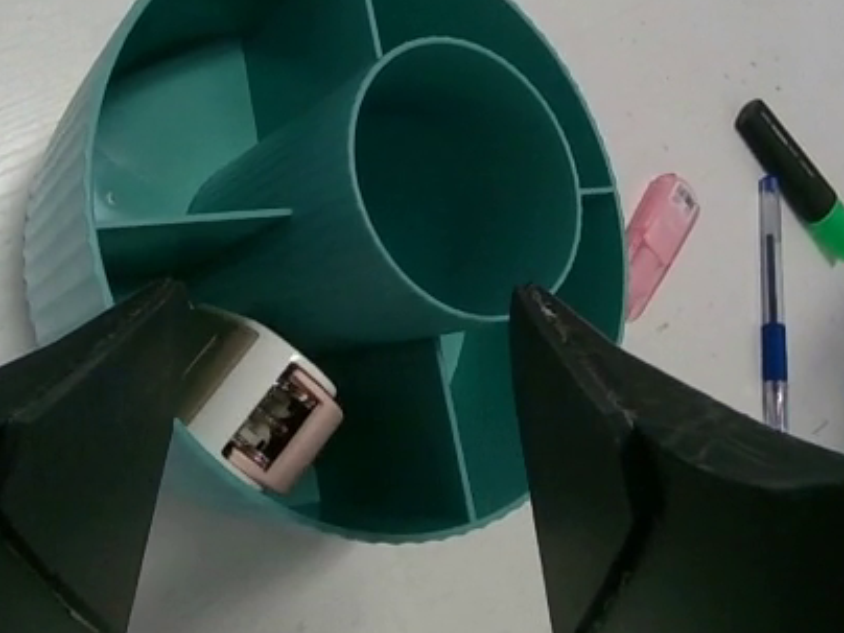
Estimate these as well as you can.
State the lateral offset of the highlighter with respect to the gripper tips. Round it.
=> Right by 24 centimetres
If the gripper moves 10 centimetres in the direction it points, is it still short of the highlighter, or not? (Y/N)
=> Y
